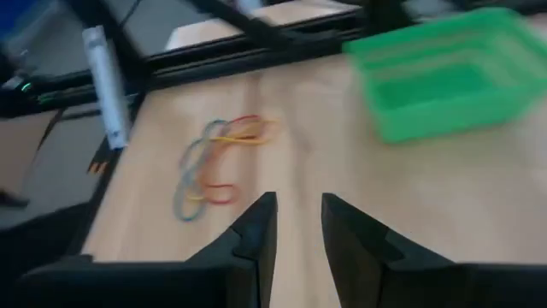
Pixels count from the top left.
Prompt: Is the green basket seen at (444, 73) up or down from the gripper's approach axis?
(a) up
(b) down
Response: a

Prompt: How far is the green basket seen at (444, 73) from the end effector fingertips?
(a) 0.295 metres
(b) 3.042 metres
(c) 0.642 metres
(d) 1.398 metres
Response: a

